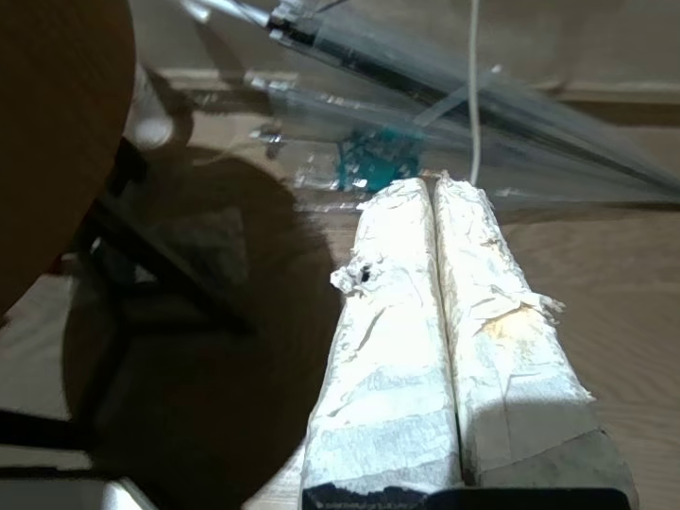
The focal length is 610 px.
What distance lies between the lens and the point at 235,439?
0.732 metres

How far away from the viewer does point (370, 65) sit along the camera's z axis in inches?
26.01

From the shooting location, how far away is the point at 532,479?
0.069 metres

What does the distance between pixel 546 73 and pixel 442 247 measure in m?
0.730

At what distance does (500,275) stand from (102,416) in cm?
75.9

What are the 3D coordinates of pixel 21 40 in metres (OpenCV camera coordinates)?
(-0.135, -0.091, 0.263)

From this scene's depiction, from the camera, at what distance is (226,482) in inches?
28.33

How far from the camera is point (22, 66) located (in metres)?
0.267

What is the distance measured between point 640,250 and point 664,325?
9.6 centimetres

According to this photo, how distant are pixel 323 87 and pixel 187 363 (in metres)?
0.374

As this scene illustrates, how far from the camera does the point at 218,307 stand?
633 mm

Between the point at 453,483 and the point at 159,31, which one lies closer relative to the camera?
the point at 453,483

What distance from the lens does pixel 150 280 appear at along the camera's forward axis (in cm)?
79.9

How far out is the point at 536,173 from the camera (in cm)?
72.1

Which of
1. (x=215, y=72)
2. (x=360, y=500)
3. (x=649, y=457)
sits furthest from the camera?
(x=215, y=72)

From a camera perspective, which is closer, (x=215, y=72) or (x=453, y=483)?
(x=453, y=483)

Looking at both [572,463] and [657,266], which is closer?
[572,463]

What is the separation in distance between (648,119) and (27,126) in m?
0.762

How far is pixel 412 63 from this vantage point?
658 millimetres

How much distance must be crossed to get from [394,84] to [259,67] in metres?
0.202

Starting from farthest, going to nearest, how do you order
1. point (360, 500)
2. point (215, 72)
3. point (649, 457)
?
point (215, 72) → point (649, 457) → point (360, 500)

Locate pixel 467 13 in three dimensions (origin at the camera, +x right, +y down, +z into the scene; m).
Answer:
(0.142, -0.268, 0.662)

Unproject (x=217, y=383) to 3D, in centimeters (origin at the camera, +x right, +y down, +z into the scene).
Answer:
(-14.8, 15.7, 75.4)
